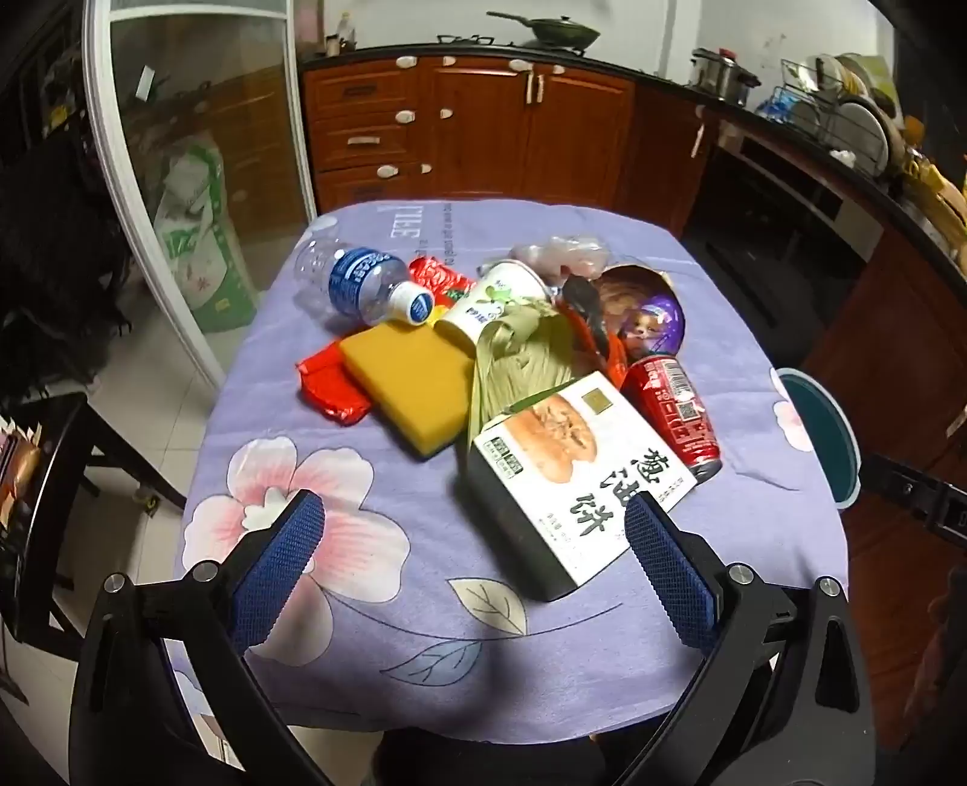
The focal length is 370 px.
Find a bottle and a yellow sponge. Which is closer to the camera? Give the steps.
Bottle: pixel (367, 285), depth: about 27.0 cm
Yellow sponge: pixel (421, 380), depth: about 24.3 cm
Compare the depths: 24.3 < 27.0
Closer to the camera: yellow sponge
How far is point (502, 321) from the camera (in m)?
0.227
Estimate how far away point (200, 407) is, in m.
1.031
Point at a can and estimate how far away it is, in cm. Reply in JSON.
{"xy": [656, 386], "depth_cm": 21.5}
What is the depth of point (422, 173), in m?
1.278
